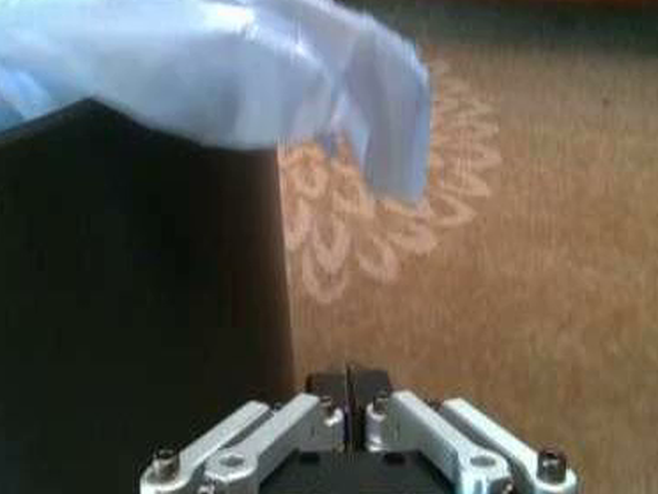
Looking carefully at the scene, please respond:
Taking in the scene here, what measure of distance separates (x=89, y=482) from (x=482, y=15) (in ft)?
2.550

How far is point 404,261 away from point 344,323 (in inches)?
3.17

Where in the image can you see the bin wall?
[38, 347]

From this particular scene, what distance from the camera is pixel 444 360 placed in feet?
1.485

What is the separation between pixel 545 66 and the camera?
743mm

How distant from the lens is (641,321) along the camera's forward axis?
1.537 feet

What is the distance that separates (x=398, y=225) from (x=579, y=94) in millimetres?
297

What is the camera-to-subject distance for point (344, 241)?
0.546 metres

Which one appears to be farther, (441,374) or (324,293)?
(324,293)

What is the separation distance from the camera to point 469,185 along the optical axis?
1.947ft

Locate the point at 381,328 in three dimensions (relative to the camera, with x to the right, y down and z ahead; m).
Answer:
(0.042, 0.049, 0.475)

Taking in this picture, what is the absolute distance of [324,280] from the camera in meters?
0.514

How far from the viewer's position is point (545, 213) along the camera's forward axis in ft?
1.828

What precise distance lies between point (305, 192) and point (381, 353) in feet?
0.611

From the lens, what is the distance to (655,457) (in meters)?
0.393

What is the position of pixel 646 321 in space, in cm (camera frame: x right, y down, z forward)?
(25.1, 4.3, 46.8)
